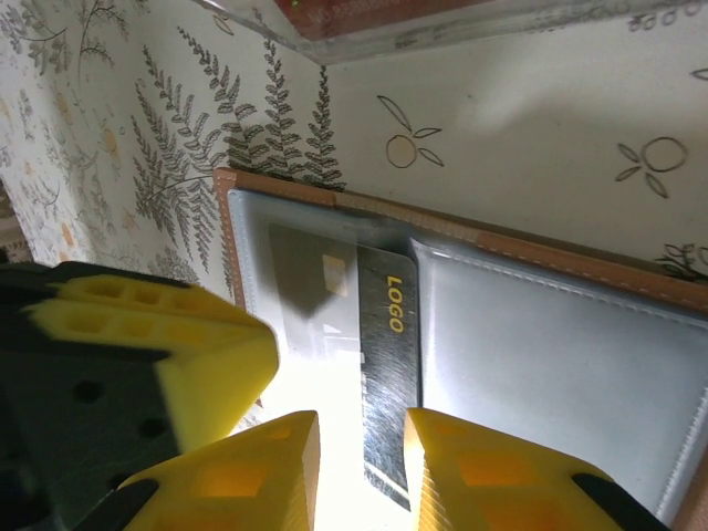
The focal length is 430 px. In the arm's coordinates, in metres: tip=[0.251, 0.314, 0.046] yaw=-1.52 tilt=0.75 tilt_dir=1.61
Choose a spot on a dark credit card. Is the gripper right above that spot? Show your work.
Dark credit card: pixel (389, 354)
Spot straight below the gripper: (438, 365)
Error right in the image: about -0.015 m
Error up in the image: about -0.003 m
Image right, in the arm's axes = (cos(yaw), sin(yaw)) = (cos(-1.52), sin(-1.52)) = (0.051, -0.999)
Image up, in the arm's axes = (-sin(yaw), cos(yaw)) = (0.999, 0.051)
Move = error right * image right + error up * image up = -0.015 * (0.051, -0.999) + (-0.003) * (0.999, 0.051) = (-0.004, 0.015) m
Goal = tip + move = (0.251, 0.314) + (-0.004, 0.015) = (0.247, 0.329) m
Distance to move = sqrt((-0.004)^2 + 0.015^2) = 0.016 m
Lined up (within 0.02 m)? 0.016 < 0.02, so yes
